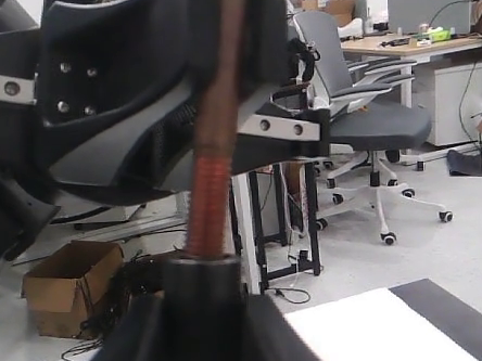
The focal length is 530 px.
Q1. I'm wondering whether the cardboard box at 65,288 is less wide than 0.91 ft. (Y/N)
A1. N

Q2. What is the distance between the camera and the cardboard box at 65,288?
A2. Around 7 ft.

